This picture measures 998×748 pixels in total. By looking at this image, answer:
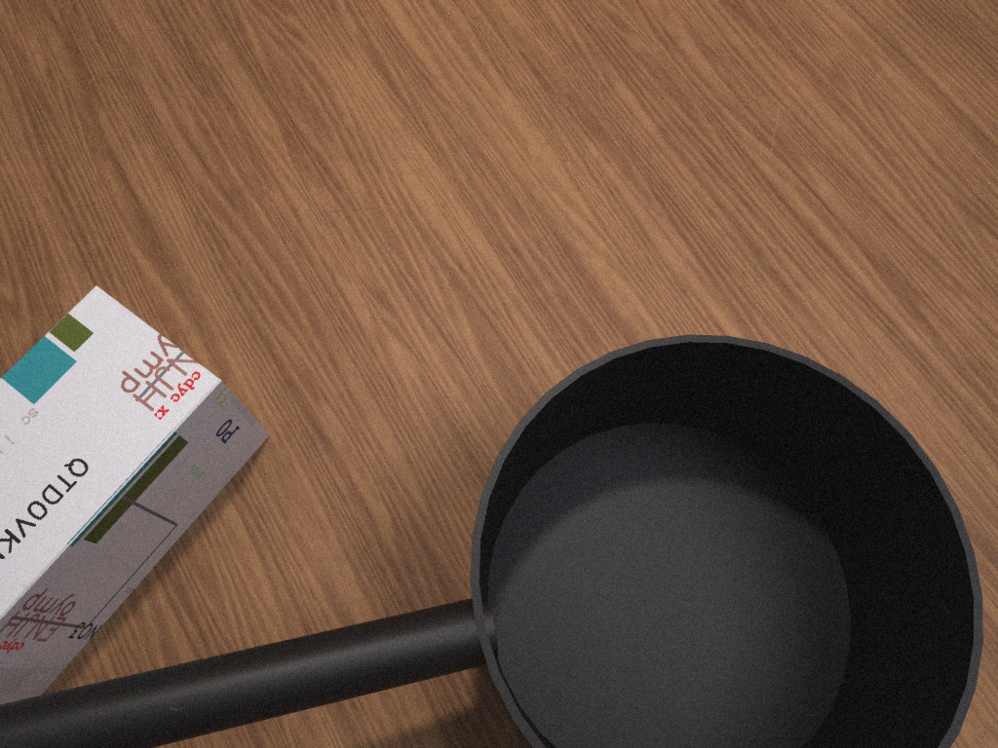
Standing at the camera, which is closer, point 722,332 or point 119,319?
point 119,319

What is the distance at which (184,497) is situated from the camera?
0.345 m

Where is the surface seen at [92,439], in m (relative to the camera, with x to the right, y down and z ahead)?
(-0.153, 0.025, 0.303)

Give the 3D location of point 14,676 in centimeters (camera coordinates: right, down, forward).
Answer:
(-18.7, 11.7, 31.1)

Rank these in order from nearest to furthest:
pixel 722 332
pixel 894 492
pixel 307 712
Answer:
pixel 894 492 → pixel 307 712 → pixel 722 332

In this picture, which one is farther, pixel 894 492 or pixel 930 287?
pixel 930 287

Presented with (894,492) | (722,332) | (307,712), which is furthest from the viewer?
(722,332)

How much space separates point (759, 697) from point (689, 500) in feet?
0.286

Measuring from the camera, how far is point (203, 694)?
0.239 meters

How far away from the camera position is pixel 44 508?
0.964ft

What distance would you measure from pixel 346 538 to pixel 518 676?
97mm

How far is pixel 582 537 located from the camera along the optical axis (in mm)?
362

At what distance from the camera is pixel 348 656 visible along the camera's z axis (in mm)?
250

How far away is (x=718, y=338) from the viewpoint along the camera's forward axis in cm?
29.9

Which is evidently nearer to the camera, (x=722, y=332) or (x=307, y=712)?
(x=307, y=712)

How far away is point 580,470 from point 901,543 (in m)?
0.135

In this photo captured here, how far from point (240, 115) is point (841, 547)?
38.1cm

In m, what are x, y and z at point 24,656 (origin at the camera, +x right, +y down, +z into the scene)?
(-0.182, 0.109, 0.309)

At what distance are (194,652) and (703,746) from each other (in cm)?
21.8

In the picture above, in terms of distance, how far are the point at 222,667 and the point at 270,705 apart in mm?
18

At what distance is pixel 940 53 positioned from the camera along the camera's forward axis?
0.470 meters

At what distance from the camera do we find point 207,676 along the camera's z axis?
24.2 cm

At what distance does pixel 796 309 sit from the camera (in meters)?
0.409
